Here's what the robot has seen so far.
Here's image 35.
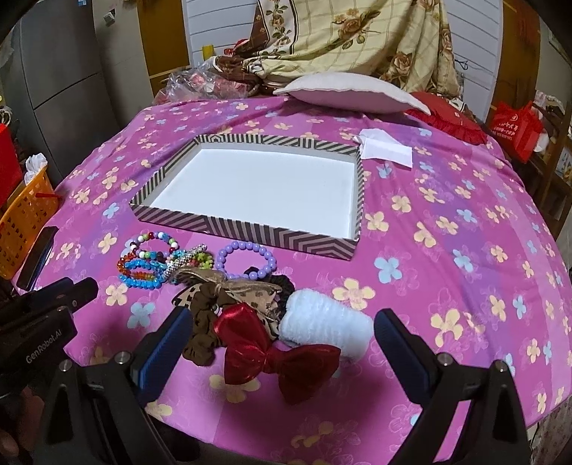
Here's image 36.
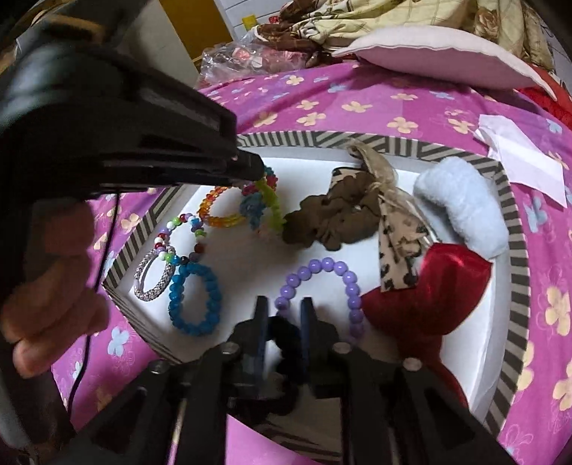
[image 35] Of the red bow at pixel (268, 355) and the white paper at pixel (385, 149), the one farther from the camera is the white paper.
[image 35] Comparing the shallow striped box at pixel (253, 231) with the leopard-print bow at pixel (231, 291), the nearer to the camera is the leopard-print bow.
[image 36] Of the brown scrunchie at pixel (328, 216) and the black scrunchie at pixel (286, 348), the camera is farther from the brown scrunchie.
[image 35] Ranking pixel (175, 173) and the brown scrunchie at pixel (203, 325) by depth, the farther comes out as pixel (175, 173).
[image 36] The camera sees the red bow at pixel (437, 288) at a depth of 4 inches.
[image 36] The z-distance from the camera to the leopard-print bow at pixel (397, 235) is 5 inches.
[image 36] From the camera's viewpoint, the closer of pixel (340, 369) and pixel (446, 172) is pixel (340, 369).
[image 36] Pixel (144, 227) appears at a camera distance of 9 inches.
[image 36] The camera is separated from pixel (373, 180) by 6 inches.
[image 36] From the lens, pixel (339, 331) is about 5 inches away.
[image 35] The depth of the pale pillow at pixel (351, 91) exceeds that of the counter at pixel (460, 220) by 7 inches.
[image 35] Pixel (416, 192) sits 14 inches from the camera.
